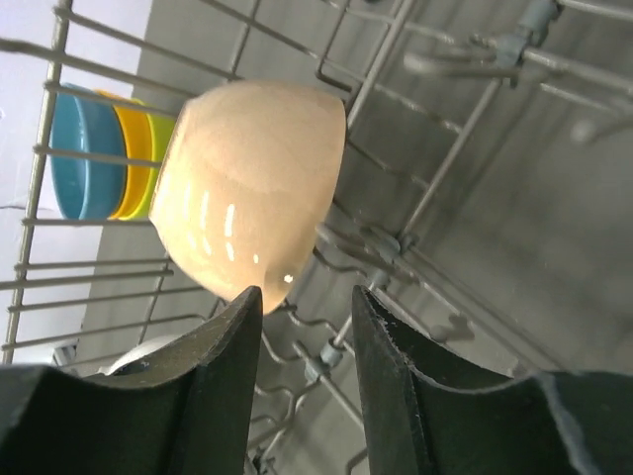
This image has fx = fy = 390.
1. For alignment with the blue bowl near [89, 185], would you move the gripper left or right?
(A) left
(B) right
A
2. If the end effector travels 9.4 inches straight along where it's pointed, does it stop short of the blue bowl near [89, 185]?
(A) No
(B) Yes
A
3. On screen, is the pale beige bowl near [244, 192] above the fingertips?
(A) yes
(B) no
A
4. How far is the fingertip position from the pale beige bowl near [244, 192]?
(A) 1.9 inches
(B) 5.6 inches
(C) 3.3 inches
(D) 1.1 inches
A
